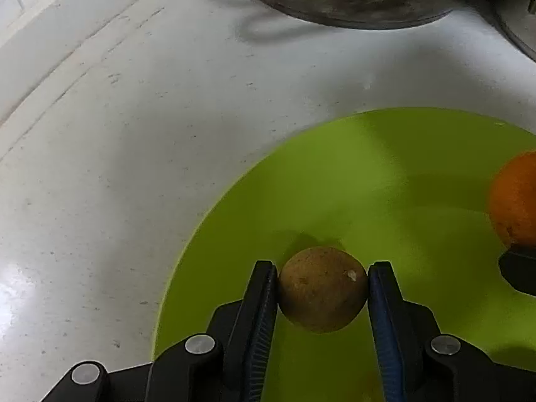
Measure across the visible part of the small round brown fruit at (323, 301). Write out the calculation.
True size ~ 2.6 cm
Edges: (323, 246), (323, 332)
Size in pixels = 332 - 246 = 86 px
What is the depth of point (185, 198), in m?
0.168
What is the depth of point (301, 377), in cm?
12.4
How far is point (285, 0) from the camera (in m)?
0.231
